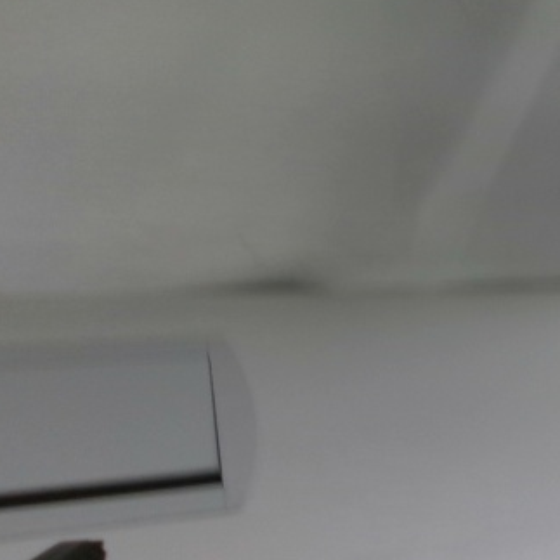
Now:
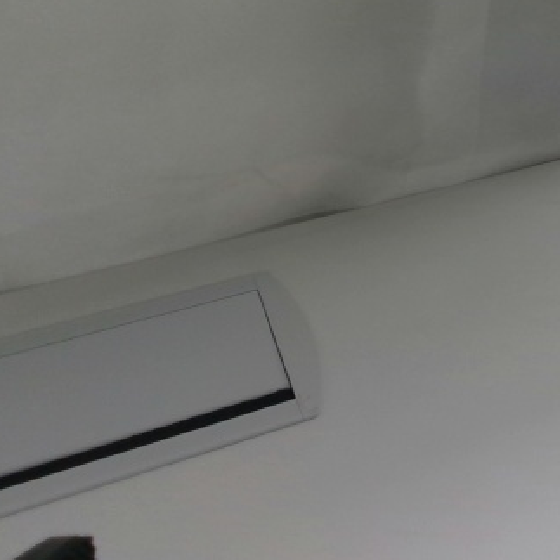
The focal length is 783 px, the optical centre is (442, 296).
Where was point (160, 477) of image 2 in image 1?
hidden
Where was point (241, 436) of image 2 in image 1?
[160, 518]
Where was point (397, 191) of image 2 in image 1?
[370, 279]
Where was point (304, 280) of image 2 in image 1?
[258, 353]
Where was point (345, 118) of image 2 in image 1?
[342, 209]
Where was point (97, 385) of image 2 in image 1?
[21, 425]
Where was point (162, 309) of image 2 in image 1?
[105, 352]
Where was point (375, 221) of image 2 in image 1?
[341, 305]
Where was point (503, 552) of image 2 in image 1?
out of view
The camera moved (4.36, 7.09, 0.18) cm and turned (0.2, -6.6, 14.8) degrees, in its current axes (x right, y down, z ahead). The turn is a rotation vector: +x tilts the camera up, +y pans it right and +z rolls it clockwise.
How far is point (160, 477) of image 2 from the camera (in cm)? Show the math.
Same point in image 1: hidden, so can't triangulate
Depth ≈ 41.4 cm
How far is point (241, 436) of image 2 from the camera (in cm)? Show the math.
Same point in image 1: (160, 518)
Lens distortion: small
Without the rotation = (160, 518) rotated by (-0.2, 6.6, -14.8) degrees = (321, 566)
Parallax in y = 566 - 436 = 130 px
Pixels from centre = 566 - 296 = 270 px
Depth = (focal length · move down - pixels from centre · move ahead) / parallax = (783 · 7.09 - 270 · 0.18) / 130 = (5551.47 - 48.6) / 130 = 5502.87 / 130 = 42.3 cm
